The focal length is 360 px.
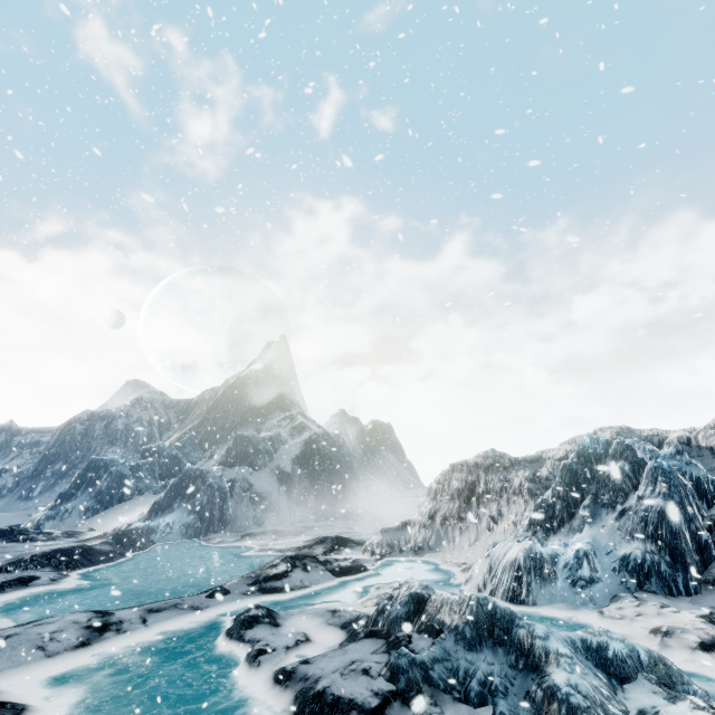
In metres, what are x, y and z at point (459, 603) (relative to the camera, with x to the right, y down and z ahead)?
(1.94, 4.66, 6.77)

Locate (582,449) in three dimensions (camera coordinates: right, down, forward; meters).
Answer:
(10.31, 4.22, 16.38)

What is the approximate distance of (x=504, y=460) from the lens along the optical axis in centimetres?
2064

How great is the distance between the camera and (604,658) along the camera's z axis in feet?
18.7

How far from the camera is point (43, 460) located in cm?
7319

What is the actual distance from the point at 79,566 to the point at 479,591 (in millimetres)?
18441

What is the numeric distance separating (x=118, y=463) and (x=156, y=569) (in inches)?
1142

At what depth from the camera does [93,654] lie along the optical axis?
7.75 meters

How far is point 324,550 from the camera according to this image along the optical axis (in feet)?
63.2

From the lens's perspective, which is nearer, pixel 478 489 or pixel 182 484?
pixel 478 489

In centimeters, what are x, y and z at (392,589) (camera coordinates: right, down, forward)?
(110, 727, 1121)

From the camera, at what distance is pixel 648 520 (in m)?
11.9

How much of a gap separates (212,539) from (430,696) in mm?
26178

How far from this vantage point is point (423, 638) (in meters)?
6.43

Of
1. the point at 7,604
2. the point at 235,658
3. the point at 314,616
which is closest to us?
the point at 235,658

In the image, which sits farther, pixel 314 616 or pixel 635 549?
pixel 635 549

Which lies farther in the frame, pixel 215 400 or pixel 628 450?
pixel 215 400

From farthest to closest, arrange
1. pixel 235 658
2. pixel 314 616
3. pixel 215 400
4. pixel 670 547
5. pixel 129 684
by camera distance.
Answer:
pixel 215 400, pixel 670 547, pixel 314 616, pixel 235 658, pixel 129 684

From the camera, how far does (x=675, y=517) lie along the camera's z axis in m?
11.5

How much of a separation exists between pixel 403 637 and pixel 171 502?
31627 mm

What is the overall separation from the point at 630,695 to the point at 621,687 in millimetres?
169

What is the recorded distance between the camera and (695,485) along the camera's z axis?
12852 millimetres

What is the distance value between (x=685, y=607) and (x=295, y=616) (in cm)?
998
